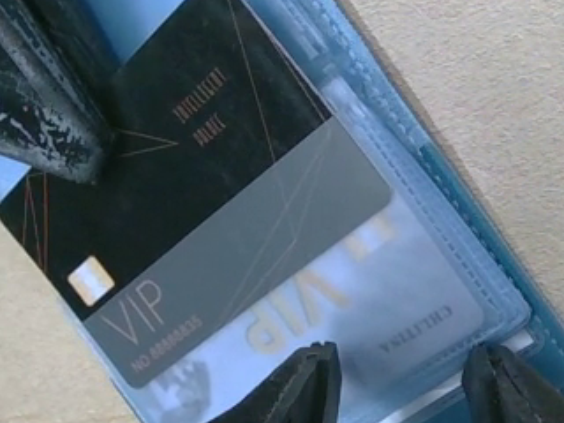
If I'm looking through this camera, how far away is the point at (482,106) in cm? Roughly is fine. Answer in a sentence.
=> The depth is 14 centimeters.
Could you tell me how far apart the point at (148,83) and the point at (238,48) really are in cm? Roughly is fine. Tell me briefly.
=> Around 2 centimeters, point to point.
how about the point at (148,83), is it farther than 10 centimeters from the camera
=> Yes.
